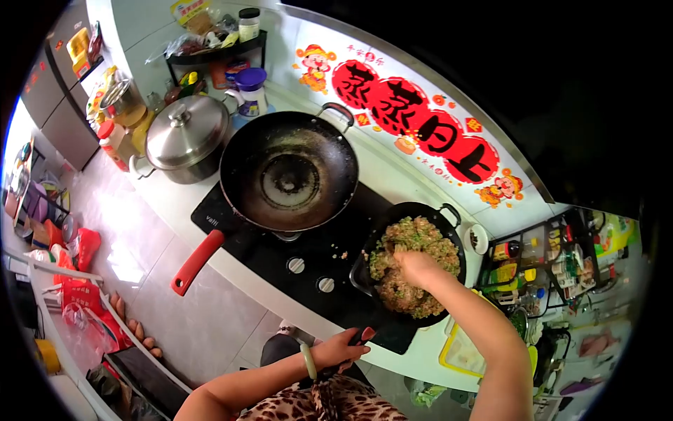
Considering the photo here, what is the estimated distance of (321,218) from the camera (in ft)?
1.671

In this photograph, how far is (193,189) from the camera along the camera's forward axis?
531mm

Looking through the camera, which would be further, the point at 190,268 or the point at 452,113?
the point at 452,113

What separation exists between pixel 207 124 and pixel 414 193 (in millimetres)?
686

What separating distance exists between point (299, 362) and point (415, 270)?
28.3cm

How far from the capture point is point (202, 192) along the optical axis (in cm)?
54.0

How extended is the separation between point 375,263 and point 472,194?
0.441 metres

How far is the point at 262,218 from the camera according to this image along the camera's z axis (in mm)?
490

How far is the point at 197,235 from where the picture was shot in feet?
1.684

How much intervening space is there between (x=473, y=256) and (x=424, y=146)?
48.4 cm

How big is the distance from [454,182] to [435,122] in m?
0.232

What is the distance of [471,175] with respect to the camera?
569mm

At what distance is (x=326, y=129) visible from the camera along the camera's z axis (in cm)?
55.6

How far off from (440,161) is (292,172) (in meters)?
0.455

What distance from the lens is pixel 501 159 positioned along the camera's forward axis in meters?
0.455

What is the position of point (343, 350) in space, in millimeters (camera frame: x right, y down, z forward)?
(28, 256, 330)

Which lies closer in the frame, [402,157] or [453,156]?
[453,156]

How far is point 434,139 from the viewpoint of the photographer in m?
0.553

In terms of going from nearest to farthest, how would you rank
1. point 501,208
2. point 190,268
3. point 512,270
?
point 190,268, point 512,270, point 501,208

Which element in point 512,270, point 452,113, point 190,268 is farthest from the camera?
point 512,270

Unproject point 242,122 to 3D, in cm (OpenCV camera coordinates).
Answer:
(-28.3, -28.8, 63.4)

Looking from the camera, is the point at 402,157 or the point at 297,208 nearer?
the point at 297,208

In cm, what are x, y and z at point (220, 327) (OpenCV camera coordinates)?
(-68.2, 75.3, 109.1)
